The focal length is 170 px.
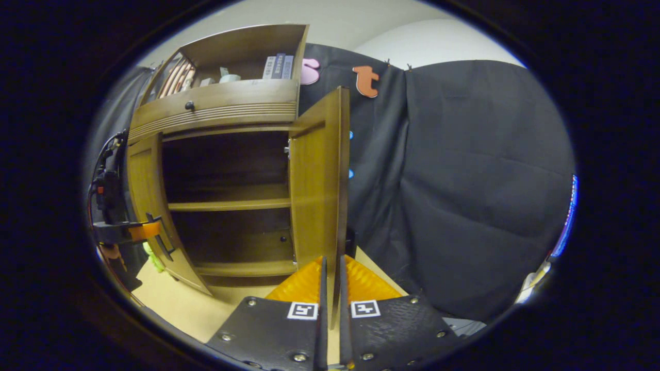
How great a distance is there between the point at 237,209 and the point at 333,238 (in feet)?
0.939

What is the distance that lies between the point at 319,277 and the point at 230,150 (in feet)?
2.036

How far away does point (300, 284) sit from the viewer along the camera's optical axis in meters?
0.093

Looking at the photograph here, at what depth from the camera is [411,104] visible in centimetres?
74.7

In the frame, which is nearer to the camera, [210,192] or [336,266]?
[336,266]

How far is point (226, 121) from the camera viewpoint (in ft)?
0.881

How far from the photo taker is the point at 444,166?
62.5 cm

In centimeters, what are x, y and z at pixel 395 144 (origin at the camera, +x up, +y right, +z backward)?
(27.8, 34.9, -81.2)

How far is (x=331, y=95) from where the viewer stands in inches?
4.54

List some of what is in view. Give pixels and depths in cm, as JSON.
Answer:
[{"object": "black cloth wall", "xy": [463, 180], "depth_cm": 54.0}, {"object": "bare shelf", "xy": [229, 204], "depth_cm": 33.6}]

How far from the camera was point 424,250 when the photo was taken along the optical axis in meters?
0.692

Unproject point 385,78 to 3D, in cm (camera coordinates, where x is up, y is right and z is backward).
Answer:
(77.8, 33.5, -75.6)

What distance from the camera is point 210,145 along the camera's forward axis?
0.492m

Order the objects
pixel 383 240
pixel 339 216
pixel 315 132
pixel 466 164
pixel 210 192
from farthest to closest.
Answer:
1. pixel 383 240
2. pixel 466 164
3. pixel 210 192
4. pixel 315 132
5. pixel 339 216

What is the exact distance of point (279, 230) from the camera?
2.309 ft

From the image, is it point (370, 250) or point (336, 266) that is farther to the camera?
point (370, 250)

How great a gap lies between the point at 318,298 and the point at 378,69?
1.185 metres

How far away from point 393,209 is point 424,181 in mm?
271
